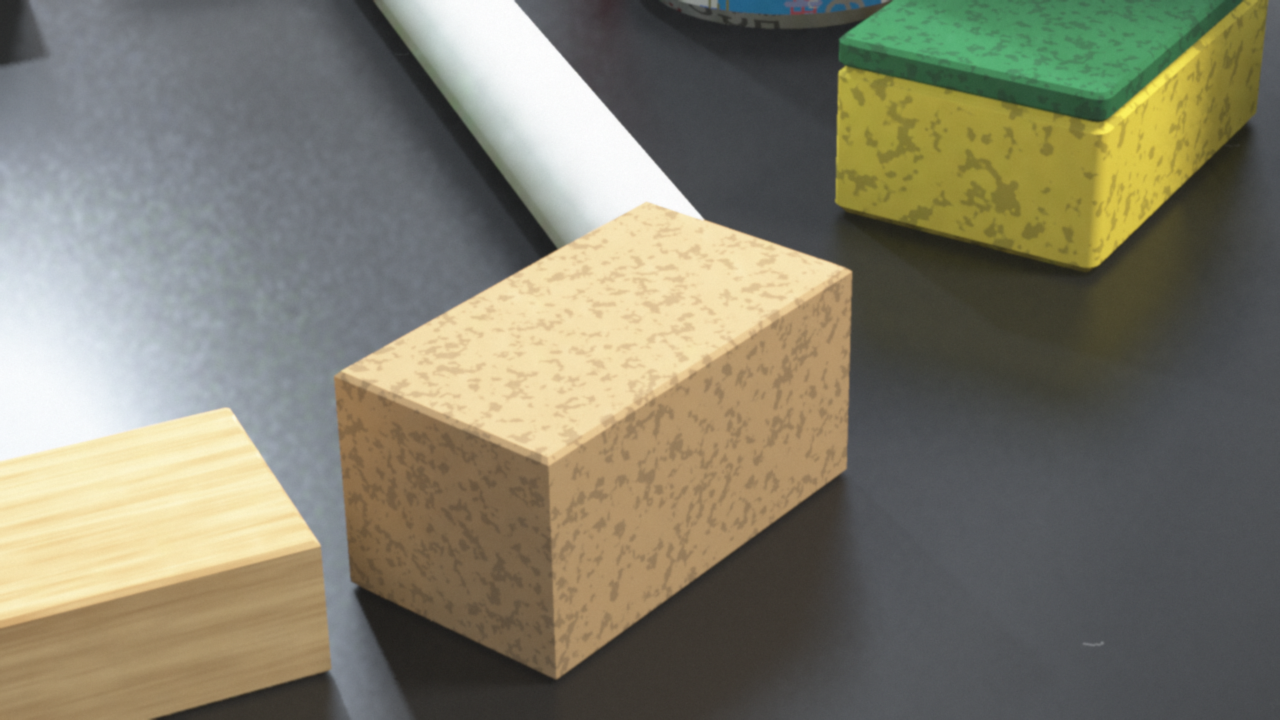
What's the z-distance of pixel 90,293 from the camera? 51.1 centimeters.
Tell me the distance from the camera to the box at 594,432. 38.7 centimeters.
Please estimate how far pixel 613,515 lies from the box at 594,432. 1.6 centimeters.
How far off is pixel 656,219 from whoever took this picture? 44.7 centimeters.
